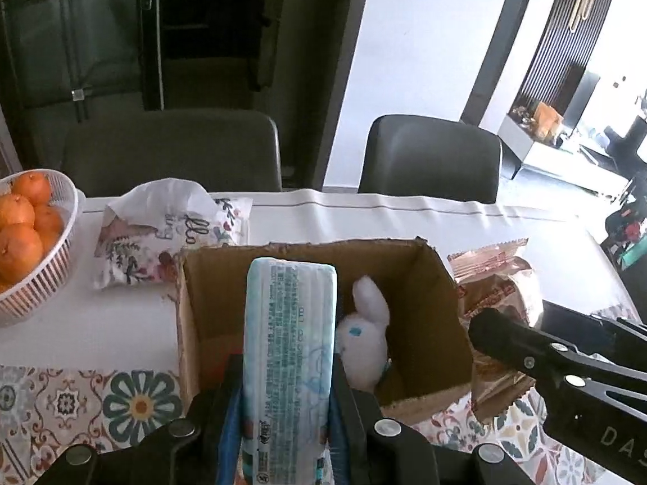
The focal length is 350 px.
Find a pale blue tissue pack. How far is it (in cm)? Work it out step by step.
Location: (292, 298)
Opposite edges: (242, 371), (331, 376)
Size in pixels = sqrt((331 - 242)**2 + (376 - 371)**2) = 89 px
Physical size ~ 2.5 cm
Depth = focal length * physical size / size in pixels = 350 * 2.5 / 89 = 9.8 cm
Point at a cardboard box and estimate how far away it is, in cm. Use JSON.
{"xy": [429, 375], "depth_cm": 32.4}
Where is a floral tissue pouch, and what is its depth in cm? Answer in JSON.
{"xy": [163, 217], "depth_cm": 40.2}
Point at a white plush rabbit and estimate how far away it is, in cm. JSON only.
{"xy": [360, 341], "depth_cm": 32.0}
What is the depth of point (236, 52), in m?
2.603
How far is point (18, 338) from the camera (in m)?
0.349
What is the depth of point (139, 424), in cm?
32.1
